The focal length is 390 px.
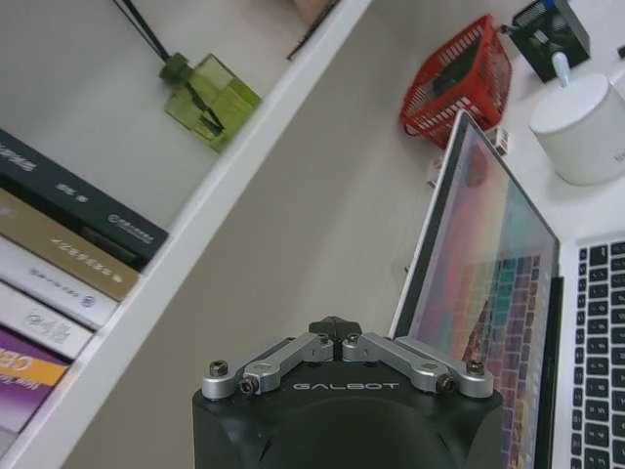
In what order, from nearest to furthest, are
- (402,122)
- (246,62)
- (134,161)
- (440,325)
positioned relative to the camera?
(440,325) < (134,161) < (246,62) < (402,122)

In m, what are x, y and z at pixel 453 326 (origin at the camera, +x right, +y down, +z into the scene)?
(0.098, 0.061, 0.270)

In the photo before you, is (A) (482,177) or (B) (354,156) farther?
(B) (354,156)

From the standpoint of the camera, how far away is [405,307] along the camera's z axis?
24.4 cm

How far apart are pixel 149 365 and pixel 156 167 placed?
233mm

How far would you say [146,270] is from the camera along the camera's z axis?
246mm

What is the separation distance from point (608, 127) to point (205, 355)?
514 millimetres

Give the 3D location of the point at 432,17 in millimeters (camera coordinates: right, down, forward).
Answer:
(249, -470, 805)

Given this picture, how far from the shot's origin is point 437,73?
2.826ft

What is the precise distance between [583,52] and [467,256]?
53.1 centimetres

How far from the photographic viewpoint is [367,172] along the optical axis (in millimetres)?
693

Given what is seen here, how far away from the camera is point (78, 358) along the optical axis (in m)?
0.232

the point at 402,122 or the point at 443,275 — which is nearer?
the point at 443,275

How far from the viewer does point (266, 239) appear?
1.773ft

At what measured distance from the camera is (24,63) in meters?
0.415

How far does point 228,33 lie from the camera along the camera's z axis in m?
0.589

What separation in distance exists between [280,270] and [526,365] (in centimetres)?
32.1

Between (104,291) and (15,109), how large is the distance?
29.7 centimetres

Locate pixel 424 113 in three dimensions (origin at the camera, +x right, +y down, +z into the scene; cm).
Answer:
(20.2, -23.1, 70.3)

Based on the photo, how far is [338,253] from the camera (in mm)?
609

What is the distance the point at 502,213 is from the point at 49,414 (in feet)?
1.179

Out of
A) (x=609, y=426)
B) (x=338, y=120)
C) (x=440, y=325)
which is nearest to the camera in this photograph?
(x=440, y=325)

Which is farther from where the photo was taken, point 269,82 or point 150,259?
point 269,82
